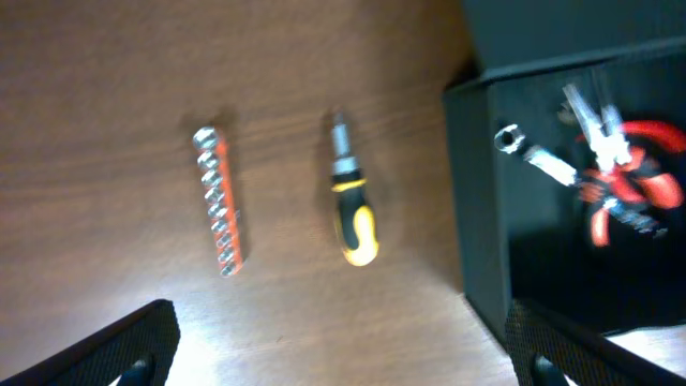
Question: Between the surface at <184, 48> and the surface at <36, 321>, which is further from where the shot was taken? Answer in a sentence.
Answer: Of the two, the surface at <36, 321> and the surface at <184, 48>, the farther is the surface at <36, 321>.

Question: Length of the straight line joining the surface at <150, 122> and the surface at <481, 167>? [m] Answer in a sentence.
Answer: Going straight from the surface at <150, 122> to the surface at <481, 167> covers 0.253m.

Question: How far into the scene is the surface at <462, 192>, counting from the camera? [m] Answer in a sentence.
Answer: By my estimate, the surface at <462, 192> is 0.271m from the camera.

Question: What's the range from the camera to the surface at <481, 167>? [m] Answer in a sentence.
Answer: The surface at <481, 167> appears at a camera distance of 0.227m.

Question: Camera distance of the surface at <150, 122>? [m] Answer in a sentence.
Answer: The camera sees the surface at <150, 122> at a depth of 0.277m.

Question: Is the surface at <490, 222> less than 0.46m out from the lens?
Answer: Yes.

